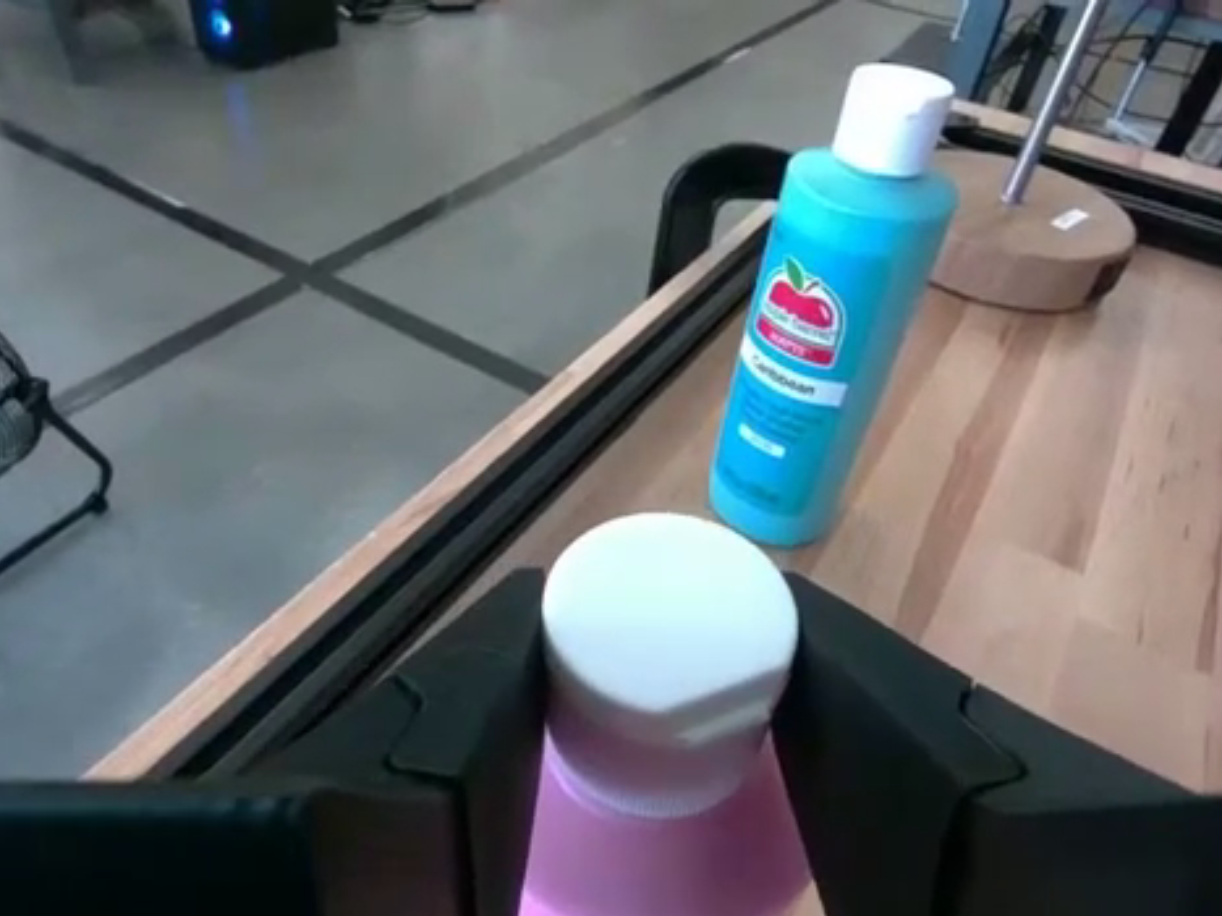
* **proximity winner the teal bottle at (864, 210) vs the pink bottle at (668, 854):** The pink bottle
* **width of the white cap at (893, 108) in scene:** 26 mm
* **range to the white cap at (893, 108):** 222 mm
